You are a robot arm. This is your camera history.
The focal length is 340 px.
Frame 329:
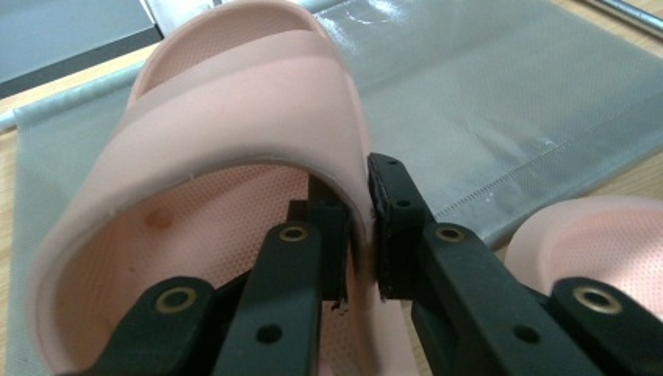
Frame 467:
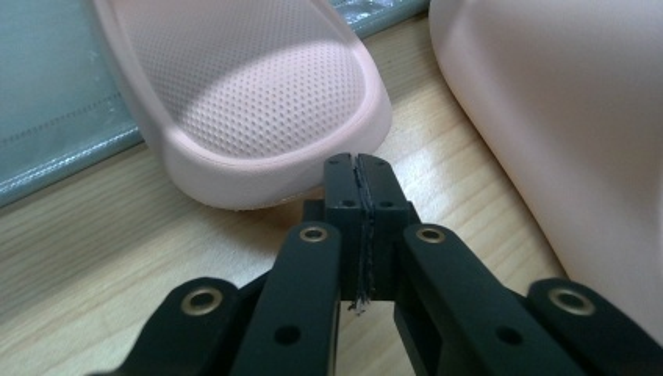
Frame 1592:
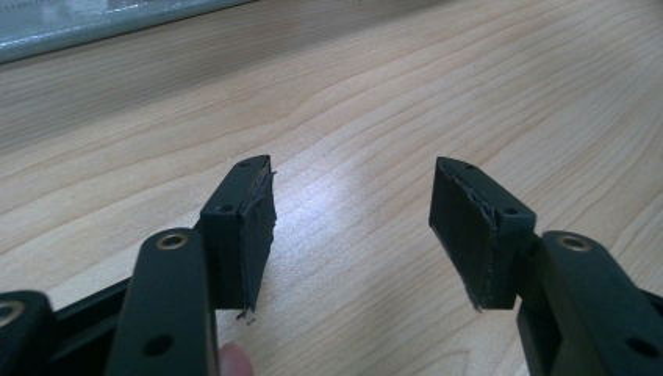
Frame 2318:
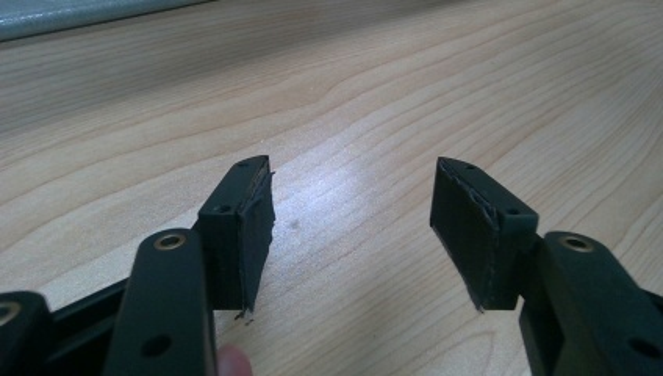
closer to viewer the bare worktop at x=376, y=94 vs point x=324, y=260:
point x=324, y=260
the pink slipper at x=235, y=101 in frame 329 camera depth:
3.7 in
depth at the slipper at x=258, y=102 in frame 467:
4.4 in
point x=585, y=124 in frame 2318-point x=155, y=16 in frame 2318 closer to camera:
point x=155, y=16 in frame 2318
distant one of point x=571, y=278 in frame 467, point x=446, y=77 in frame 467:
point x=446, y=77 in frame 467
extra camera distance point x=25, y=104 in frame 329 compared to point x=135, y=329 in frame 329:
8.6 in
